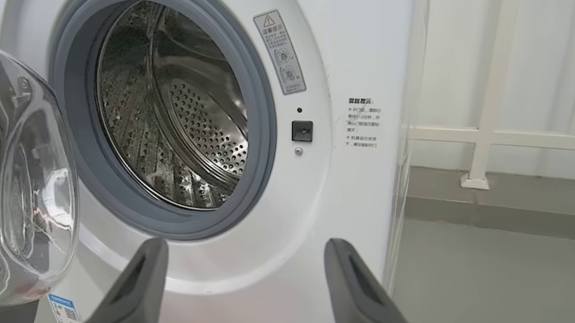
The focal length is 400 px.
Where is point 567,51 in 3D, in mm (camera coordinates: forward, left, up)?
(1286, -797, 311)

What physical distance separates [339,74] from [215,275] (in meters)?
0.32

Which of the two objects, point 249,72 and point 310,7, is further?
point 249,72

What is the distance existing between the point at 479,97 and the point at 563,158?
1.071 ft

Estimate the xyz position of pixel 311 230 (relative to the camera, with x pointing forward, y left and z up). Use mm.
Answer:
(456, -26, -80)

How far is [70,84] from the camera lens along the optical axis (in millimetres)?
542

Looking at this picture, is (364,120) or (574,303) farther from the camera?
(574,303)

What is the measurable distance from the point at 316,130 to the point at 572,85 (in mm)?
1193

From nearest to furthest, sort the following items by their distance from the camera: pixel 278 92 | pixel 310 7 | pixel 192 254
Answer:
pixel 310 7, pixel 278 92, pixel 192 254

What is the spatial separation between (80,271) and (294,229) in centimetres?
39.8

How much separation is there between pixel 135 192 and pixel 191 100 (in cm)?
33.2

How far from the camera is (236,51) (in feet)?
1.43

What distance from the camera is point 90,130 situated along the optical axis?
59.5 cm

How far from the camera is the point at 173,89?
90.1 cm

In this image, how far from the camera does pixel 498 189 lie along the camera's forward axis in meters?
1.31

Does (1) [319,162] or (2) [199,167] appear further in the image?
(2) [199,167]

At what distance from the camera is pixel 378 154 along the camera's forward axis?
0.41m

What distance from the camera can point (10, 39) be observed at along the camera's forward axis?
0.52 metres

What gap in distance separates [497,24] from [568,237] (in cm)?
60.9

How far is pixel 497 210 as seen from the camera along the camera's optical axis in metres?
1.20

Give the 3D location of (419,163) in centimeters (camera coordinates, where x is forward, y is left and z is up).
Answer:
(145.8, -44.9, -1.4)

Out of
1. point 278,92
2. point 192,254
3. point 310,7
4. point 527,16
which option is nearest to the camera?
point 310,7

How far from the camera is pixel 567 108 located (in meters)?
1.32
